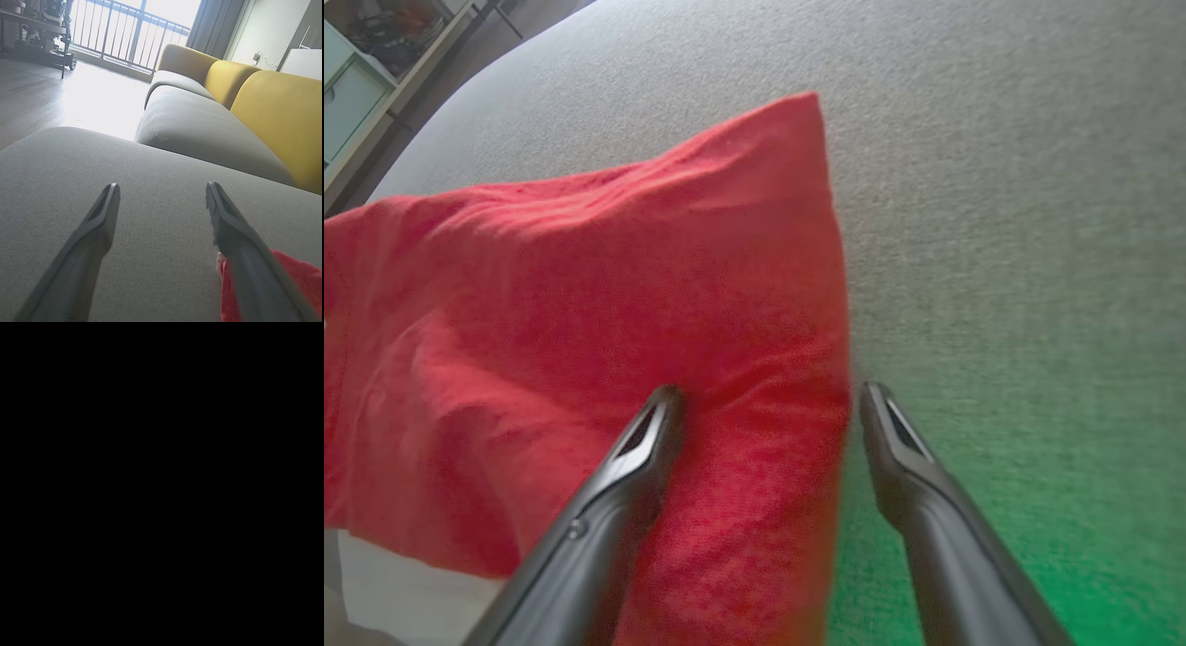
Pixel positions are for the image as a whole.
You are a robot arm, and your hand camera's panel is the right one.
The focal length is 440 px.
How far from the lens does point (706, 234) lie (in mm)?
102

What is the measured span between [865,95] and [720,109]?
0.061m

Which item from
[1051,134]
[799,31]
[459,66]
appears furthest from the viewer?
[459,66]

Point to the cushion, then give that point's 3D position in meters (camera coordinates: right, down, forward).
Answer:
(1085, 226), at (0.076, -0.022, 0.100)

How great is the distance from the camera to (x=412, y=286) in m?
0.142

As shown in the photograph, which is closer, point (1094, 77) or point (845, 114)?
point (1094, 77)

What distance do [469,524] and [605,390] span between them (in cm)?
5.1

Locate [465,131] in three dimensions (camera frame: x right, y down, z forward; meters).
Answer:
(-0.212, -0.140, 0.324)

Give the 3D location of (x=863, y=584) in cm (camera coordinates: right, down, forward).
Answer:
(2.3, 5.6, 9.5)

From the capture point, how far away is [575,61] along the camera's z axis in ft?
0.943

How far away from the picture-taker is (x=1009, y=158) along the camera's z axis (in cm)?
11.5

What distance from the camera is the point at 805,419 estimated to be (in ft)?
0.302

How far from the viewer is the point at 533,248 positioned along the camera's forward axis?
111 mm

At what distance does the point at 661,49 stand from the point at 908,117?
16.2cm

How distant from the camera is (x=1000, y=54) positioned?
0.131 metres

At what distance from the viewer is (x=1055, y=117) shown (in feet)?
0.373

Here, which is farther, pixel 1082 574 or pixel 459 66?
pixel 459 66

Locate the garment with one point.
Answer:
[590,297]
